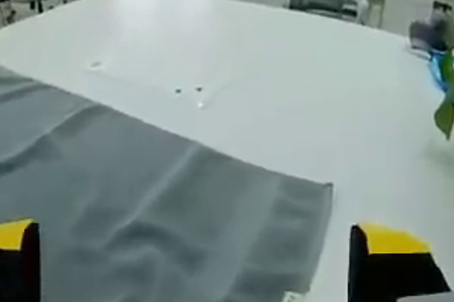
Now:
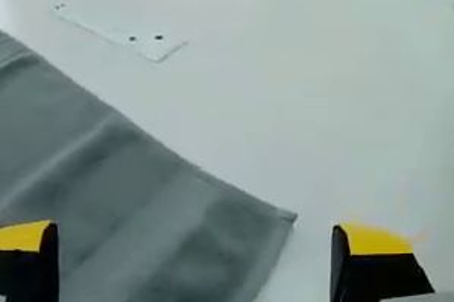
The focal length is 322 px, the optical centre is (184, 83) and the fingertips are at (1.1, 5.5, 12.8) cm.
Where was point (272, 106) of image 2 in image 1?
[295, 129]
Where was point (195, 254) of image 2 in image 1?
[283, 214]
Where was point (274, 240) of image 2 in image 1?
[323, 200]
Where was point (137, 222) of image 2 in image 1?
[242, 204]
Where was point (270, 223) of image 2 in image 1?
[319, 191]
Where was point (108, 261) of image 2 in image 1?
[234, 232]
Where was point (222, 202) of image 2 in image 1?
[286, 184]
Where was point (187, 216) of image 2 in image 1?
[270, 195]
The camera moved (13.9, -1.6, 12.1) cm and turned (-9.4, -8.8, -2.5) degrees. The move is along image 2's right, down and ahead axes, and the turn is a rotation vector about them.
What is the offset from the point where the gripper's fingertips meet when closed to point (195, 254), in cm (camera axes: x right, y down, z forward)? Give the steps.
Match in image 1: (283, 214)
Lens distortion: too large to triangulate
Depth ≈ 18.3 cm
Right of the camera ≈ 0.7 cm
Down from the camera ≈ 10.8 cm
From the fingertips = (right, down, depth) - fingertips = (0.7, 10.8, 18.3) - (1.1, 5.5, 12.8) = (-0.4, 5.3, 5.5) cm
Would closing now pinch that exact spot? no
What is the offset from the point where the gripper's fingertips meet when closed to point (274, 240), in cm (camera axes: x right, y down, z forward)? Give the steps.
Match in image 1: (323, 200)
Lens distortion: too large to triangulate
Depth ≈ 18.5 cm
Right of the camera ≈ 5.8 cm
Down from the camera ≈ 10.2 cm
From the fingertips = (right, down, depth) - fingertips = (5.8, 10.2, 18.5) - (1.1, 5.5, 12.8) = (4.7, 4.7, 5.7) cm
Would closing now pinch that exact spot? no
